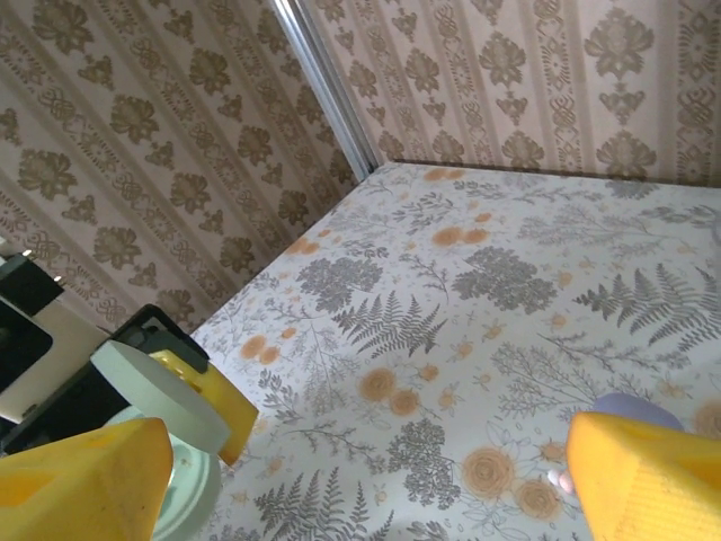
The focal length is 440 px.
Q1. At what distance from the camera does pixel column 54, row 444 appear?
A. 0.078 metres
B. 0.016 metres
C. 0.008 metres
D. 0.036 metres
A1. A

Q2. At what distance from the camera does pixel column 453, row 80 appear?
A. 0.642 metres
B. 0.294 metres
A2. A

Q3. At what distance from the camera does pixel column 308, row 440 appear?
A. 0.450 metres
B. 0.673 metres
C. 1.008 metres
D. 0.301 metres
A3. A

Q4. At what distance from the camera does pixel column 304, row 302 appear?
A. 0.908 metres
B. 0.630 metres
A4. B

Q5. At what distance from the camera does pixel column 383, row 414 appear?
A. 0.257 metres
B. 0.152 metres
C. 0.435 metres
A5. C

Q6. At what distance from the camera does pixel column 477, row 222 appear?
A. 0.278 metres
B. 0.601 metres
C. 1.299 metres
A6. B

